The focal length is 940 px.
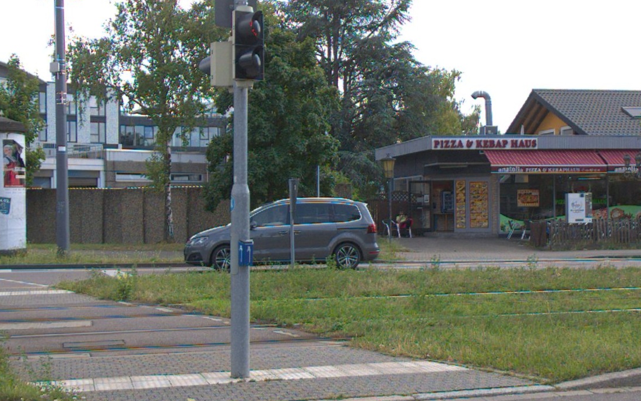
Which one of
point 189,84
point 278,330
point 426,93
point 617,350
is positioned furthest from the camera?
point 426,93

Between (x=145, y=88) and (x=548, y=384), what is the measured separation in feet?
98.5

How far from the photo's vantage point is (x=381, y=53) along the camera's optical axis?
6241cm

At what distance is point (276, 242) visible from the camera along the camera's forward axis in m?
22.5

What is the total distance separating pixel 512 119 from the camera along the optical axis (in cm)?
5301

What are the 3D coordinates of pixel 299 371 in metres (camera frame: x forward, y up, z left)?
(8.30, -1.43, 0.19)

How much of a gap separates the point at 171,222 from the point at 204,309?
23927 mm

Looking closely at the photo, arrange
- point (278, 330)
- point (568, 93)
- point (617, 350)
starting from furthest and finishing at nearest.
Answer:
point (568, 93) > point (278, 330) > point (617, 350)

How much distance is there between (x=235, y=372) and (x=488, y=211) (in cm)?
3146

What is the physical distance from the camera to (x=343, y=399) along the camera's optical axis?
23.4ft

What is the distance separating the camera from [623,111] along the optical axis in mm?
47748

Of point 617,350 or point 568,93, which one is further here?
point 568,93

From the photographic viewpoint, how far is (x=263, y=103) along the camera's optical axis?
32891mm

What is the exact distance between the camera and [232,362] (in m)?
8.37

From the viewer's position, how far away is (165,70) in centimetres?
3536

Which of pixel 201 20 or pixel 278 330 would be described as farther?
pixel 201 20

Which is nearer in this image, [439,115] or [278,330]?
[278,330]

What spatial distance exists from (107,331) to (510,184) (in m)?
37.1

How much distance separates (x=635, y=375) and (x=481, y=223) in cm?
3155

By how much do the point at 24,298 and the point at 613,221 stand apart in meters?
23.9

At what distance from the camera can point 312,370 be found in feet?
27.1

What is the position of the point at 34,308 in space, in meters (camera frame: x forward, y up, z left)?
(14.52, -1.56, 4.36)

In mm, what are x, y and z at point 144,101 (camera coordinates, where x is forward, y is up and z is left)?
(35273, 3493, 6530)
